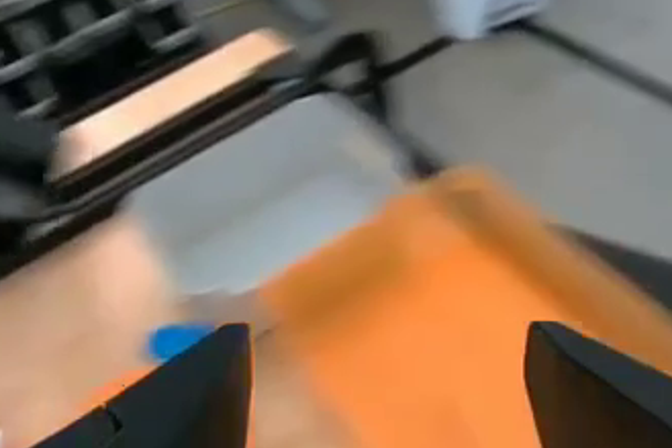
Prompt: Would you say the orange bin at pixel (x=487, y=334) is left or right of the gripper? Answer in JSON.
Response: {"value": "right"}

